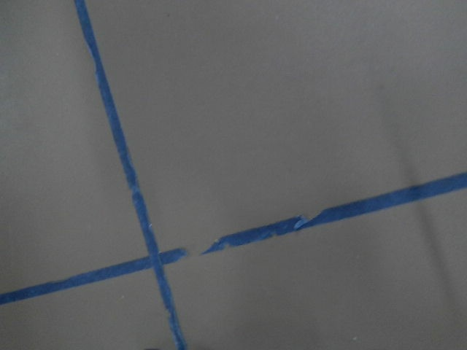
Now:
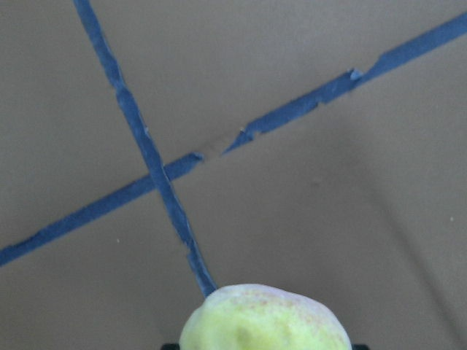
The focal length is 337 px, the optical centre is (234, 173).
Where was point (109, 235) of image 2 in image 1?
[116, 292]
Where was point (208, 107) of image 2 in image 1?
[195, 218]
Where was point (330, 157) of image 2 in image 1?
[275, 275]
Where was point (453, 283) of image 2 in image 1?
out of view
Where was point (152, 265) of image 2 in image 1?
[142, 320]
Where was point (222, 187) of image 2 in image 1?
[197, 277]
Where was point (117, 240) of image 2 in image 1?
[122, 297]
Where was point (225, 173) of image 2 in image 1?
[201, 268]
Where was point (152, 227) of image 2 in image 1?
[146, 294]
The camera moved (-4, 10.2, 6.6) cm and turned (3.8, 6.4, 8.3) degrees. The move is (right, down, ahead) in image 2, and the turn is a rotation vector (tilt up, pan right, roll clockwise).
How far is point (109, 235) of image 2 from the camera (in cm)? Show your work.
Match in image 1: (116, 292)
Lens distortion: small
With the camera's turn undone = (116, 292) rotated by (-3.8, -6.4, -8.3) degrees = (90, 344)
Parallax in y = 344 - 235 = 109 px
Pixels from centre = 344 - 173 = 171 px
Depth = (focal length · move down - pixels from centre · move ahead) / parallax = (337 · 10.2 - 171 · 6.6) / 109 = (3437.4 - 1128.6) / 109 = 2308.8 / 109 = 21.2 cm
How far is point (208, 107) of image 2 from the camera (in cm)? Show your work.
Match in image 1: (195, 218)
Lens distortion: small
With the camera's turn undone = (195, 218) rotated by (-3.8, -6.4, -8.3) degrees = (164, 250)
Parallax in y = 250 - 107 = 143 px
Pixels from centre = 250 - 173 = 77 px
Depth = (focal length · move down - pixels from centre · move ahead) / parallax = (337 · 10.2 - 77 · 6.6) / 143 = (3437.4 - 508.2) / 143 = 2929.2 / 143 = 20.5 cm
